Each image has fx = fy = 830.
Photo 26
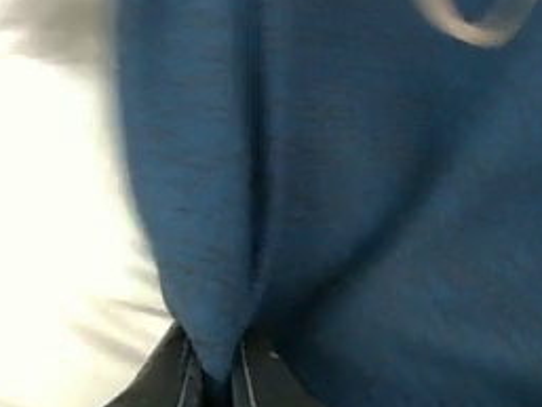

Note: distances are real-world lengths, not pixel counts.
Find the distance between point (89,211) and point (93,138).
Straight line: 0.015 m.

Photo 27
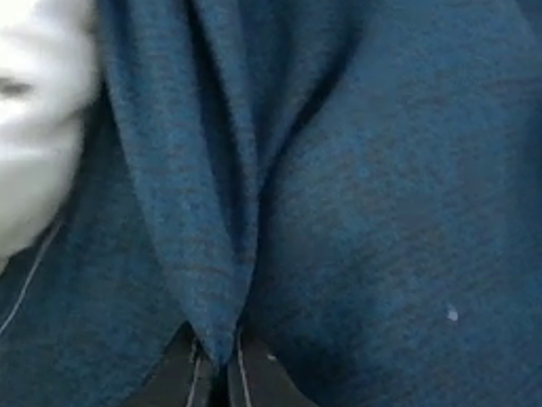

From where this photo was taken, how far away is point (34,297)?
0.170 m or so.

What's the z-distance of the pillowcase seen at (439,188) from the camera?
The depth is 0.160 m.

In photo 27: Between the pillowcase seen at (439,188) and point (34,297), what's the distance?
roughly 0.085 m

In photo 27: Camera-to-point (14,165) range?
I'd say 0.150 m.

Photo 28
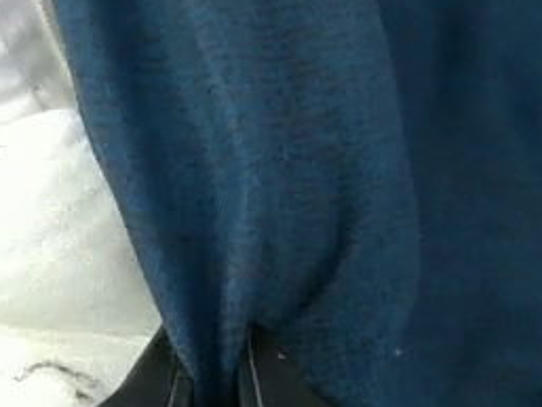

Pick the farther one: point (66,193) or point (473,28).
It's point (473,28).

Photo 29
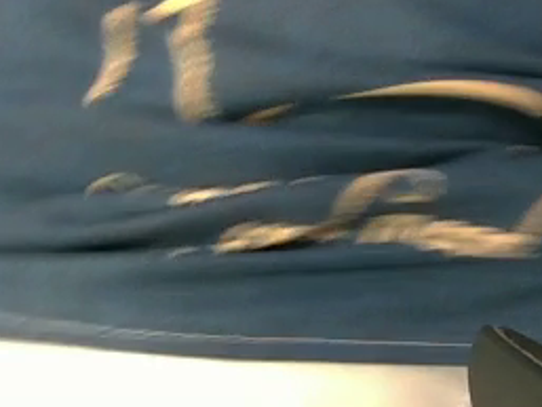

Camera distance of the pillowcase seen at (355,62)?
I'd estimate 0.182 m.

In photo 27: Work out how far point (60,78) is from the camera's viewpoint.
0.155 m.

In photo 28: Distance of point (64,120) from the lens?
It's 0.146 m away.

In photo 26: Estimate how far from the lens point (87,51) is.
It's 0.158 m away.

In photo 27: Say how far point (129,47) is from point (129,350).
Close to 0.059 m.

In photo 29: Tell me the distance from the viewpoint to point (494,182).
I'd say 0.179 m.

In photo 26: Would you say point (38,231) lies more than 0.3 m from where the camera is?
no

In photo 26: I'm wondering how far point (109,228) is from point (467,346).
About 0.066 m apart.

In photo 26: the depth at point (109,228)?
Depth: 0.148 m.

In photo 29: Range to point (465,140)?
Somewhere near 0.184 m.

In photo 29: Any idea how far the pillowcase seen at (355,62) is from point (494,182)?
Just about 0.039 m.

